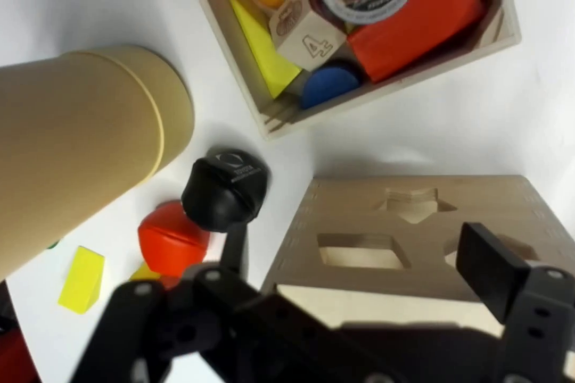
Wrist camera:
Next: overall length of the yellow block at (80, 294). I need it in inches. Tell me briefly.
Roughly 2.5 in.

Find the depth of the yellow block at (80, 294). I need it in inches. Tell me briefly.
15.4 in or so.

